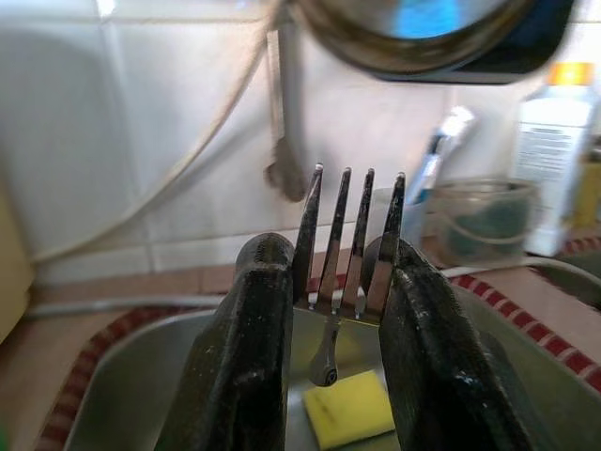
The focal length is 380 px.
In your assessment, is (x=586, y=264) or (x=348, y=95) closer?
(x=348, y=95)

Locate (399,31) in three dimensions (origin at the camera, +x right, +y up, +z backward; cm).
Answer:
(9.1, 18.0, -35.3)

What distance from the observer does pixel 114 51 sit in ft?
1.178

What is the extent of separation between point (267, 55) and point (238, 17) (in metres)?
0.045

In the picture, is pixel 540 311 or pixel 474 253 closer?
pixel 540 311

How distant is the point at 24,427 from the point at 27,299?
0.154 m

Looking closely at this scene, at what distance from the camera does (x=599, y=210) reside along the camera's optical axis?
556 mm

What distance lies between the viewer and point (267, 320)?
0.066 meters

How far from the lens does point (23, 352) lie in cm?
32.1

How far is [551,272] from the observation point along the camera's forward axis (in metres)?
0.460

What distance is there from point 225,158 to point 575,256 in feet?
1.517

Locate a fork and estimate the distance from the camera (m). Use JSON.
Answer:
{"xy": [326, 282], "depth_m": 0.102}

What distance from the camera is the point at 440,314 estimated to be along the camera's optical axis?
0.222 ft

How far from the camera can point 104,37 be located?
0.354 metres

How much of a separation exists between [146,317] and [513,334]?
359 millimetres

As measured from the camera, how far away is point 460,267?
0.431 m

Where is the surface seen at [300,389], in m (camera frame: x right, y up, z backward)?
(-0.003, -0.197, -0.442)

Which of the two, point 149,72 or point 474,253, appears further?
point 474,253
